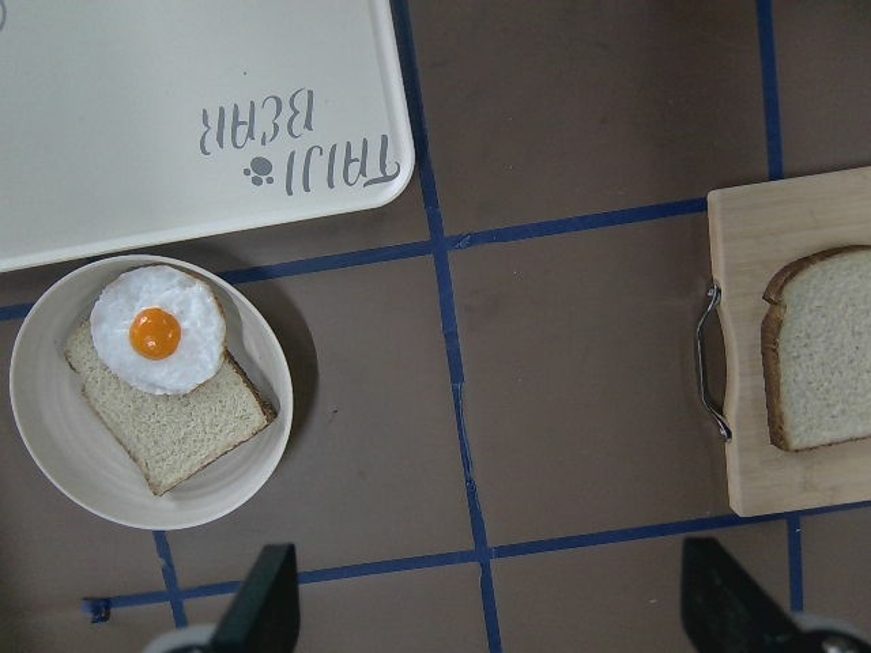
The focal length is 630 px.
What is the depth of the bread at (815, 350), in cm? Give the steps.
Real size ≈ 13.4 cm
Edge pixels: (815, 253), (815, 446)
Size in pixels = 446 − 253 = 193 px
Distance = focal length × real size ÷ size in pixels = 630 × 13.4 ÷ 193 = 43.7 cm
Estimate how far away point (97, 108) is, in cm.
43.3
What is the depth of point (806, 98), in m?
0.426
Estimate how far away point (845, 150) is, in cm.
43.2
